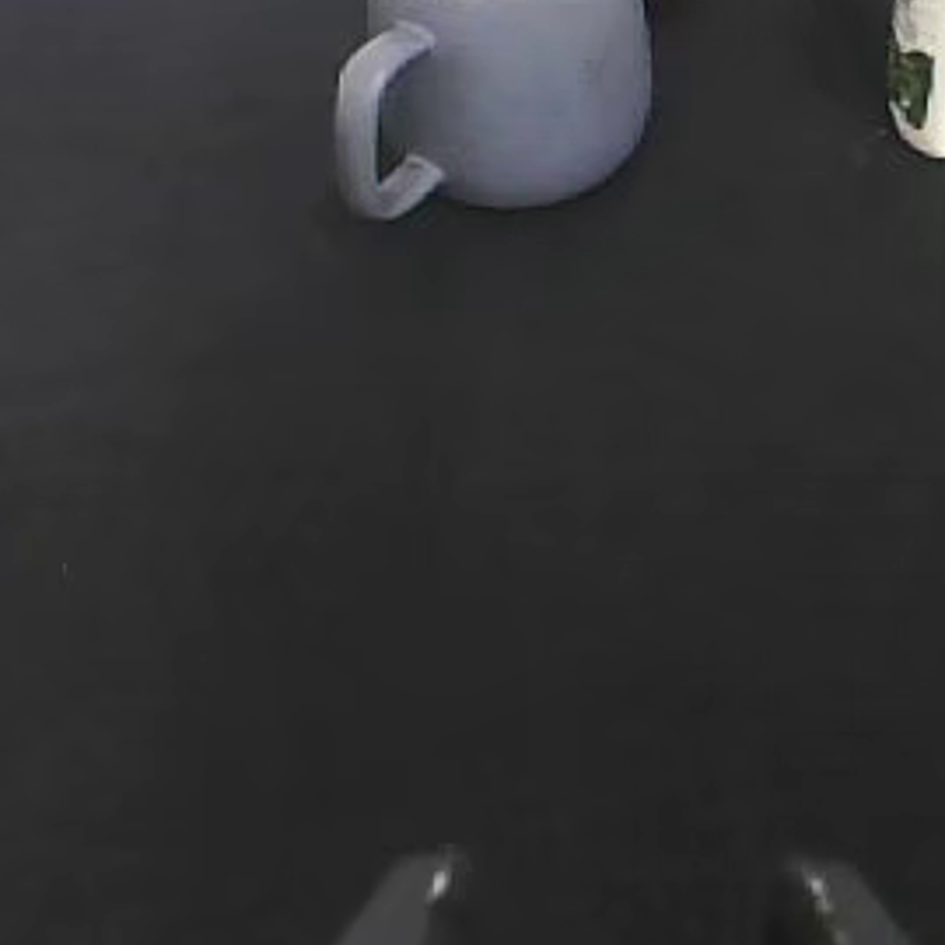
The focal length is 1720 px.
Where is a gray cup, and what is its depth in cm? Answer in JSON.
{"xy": [502, 75], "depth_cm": 49.8}
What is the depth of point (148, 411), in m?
0.49
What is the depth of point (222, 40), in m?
0.63
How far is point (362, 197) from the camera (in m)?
0.53
